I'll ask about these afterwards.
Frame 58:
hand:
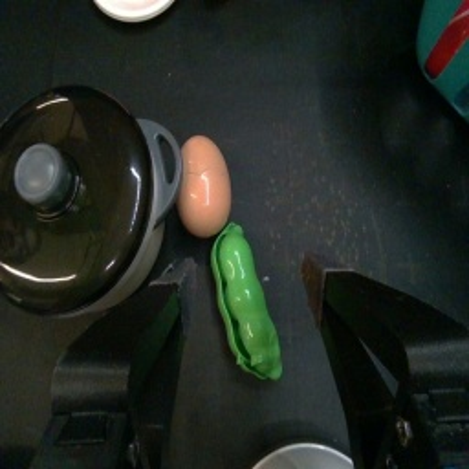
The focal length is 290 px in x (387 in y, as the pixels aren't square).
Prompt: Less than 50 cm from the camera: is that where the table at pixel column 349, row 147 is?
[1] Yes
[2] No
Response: [1] Yes

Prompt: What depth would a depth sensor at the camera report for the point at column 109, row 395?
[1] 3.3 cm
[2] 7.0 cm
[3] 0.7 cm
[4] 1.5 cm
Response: [2] 7.0 cm

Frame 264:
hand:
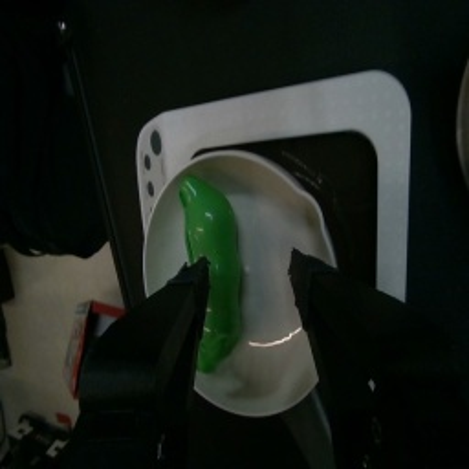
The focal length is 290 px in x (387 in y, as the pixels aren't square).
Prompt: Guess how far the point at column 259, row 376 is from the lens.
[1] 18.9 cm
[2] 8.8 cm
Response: [1] 18.9 cm

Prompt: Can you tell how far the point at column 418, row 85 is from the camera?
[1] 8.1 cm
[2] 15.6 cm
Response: [2] 15.6 cm

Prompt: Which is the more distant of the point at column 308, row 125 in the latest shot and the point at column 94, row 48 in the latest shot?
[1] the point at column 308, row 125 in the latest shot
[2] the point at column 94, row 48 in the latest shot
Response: [2] the point at column 94, row 48 in the latest shot

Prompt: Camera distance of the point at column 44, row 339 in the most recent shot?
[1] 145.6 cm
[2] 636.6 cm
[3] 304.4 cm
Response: [1] 145.6 cm

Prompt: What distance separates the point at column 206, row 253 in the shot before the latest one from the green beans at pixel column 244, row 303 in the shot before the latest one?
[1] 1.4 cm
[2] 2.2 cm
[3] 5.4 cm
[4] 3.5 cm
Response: [3] 5.4 cm

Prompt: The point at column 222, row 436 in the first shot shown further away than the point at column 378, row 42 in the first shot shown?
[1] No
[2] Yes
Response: [1] No

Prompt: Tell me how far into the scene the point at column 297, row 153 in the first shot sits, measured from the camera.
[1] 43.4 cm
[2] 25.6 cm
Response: [2] 25.6 cm

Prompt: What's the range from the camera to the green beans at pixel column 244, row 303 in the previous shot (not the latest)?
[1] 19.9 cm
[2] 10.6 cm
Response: [1] 19.9 cm

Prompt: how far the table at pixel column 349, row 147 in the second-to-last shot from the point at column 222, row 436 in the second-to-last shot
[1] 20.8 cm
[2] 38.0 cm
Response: [1] 20.8 cm

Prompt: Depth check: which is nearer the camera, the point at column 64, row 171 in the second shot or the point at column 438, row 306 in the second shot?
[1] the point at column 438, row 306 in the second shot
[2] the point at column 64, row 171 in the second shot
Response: [1] the point at column 438, row 306 in the second shot

